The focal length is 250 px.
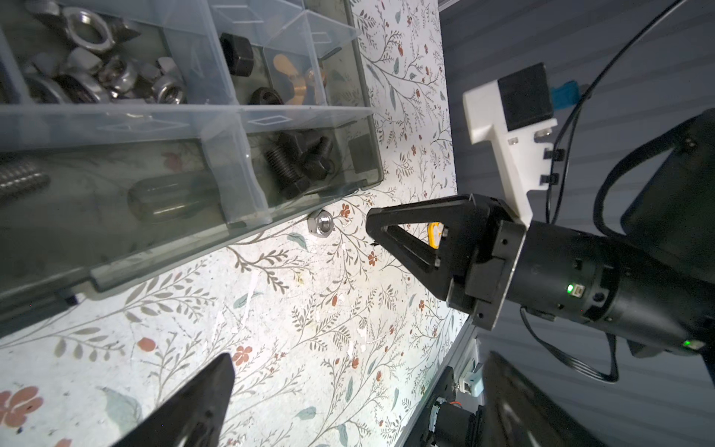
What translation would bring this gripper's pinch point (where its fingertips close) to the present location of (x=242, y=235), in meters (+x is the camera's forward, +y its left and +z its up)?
(0.052, 0.066, 0.044)

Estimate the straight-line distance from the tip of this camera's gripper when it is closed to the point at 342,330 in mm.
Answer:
194

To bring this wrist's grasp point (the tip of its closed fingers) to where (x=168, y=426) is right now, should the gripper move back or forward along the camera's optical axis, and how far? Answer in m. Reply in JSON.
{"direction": "back", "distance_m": 0.031}

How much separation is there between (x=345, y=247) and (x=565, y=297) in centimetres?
19.6

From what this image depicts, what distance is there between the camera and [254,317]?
20.1 centimetres

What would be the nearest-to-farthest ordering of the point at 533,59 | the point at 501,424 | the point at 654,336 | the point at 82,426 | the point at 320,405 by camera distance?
1. the point at 501,424
2. the point at 82,426
3. the point at 654,336
4. the point at 320,405
5. the point at 533,59

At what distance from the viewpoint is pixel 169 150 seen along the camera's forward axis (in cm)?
16.0

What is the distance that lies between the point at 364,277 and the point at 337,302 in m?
0.05

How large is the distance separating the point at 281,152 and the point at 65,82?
115mm

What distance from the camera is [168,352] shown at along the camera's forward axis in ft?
0.51

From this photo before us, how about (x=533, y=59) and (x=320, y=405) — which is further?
(x=533, y=59)

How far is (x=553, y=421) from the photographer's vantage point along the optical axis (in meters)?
0.06

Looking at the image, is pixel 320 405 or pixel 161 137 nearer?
pixel 161 137

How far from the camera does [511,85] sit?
0.15 metres

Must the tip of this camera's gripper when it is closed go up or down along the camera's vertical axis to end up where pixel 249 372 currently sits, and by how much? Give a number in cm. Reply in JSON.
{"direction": "down", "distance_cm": 5.8}

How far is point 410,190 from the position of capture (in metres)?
0.42

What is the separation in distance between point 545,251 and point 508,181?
51 millimetres

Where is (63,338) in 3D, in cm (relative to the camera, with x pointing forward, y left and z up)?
(12.4, 14.6, -5.3)

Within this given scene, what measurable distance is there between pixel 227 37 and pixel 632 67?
0.63 m

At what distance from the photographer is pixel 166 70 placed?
0.15 m

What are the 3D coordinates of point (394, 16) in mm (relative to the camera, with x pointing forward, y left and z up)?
(398, -57, 306)

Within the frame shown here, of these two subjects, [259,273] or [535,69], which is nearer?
[535,69]

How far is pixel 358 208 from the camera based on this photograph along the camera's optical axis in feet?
1.01

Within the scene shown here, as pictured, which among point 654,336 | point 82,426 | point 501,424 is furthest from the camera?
point 654,336

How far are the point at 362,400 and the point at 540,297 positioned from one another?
0.768 ft

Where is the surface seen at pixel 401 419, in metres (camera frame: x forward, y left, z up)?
(0.365, -0.063, -0.267)

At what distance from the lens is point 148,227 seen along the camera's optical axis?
0.493 ft
